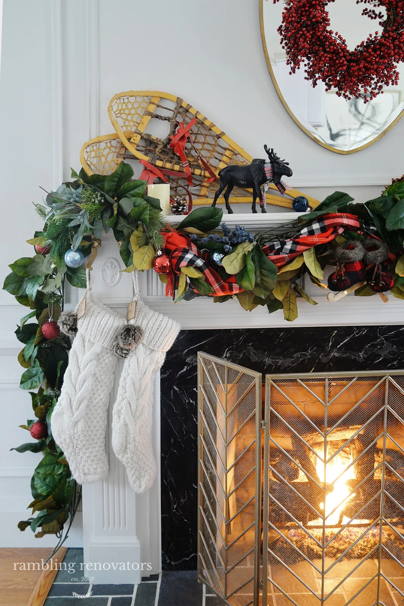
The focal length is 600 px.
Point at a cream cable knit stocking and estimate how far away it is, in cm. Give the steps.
Location: (141, 397)
Edges: (130, 484), (150, 310)
Apparent span = √((150 − 130)² + (484 − 310)²) = 175 px
Physical span ≈ 54.2 cm
Distance from the camera = focal length × physical span ÷ apparent span = 600 × 54.2 ÷ 175 = 185.8 cm
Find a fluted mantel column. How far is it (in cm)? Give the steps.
Location: (115, 496)
Edges: (110, 232), (122, 581)
Apparent span = √((122 − 110)² + (581 − 232)²) = 349 px
Physical span ≈ 114.3 cm
Distance from the camera = focal length × physical span ÷ apparent span = 600 × 114.3 ÷ 349 = 196.5 cm
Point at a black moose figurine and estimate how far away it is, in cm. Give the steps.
Location: (253, 178)
Edges: (214, 194), (288, 165)
Apparent span = √((288 − 214)² + (194 − 165)²) = 79 px
Physical span ≈ 23.8 cm
Distance from the camera = focal length × physical span ÷ apparent span = 600 × 23.8 ÷ 79 = 180.8 cm
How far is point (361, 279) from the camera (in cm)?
174.4
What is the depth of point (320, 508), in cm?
175.3
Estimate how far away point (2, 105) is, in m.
2.053
